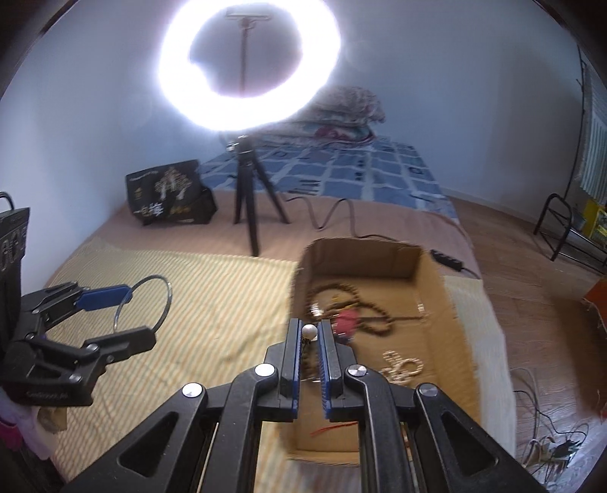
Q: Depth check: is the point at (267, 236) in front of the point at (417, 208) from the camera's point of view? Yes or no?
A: yes
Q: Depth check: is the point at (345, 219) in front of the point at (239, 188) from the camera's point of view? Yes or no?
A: no
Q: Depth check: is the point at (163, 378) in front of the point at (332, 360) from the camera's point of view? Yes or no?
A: no
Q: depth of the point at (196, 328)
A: approx. 27.6 centimeters
